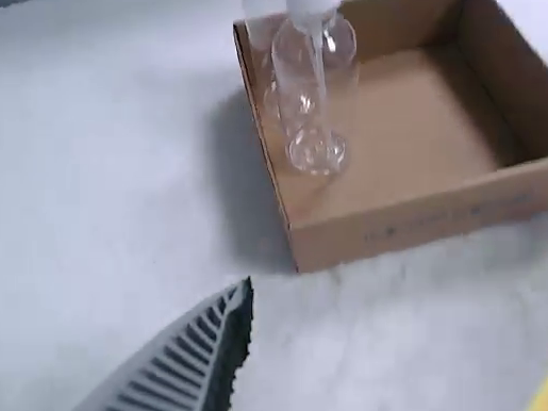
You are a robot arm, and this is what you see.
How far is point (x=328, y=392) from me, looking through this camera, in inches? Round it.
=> Around 9 inches
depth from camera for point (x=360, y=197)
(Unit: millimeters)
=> Around 291 millimeters
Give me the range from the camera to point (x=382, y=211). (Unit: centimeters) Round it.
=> Around 23 centimeters
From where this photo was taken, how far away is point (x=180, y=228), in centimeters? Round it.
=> Around 29 centimeters
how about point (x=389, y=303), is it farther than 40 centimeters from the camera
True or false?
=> False
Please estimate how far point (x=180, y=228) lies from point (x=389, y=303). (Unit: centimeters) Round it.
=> Around 13 centimeters
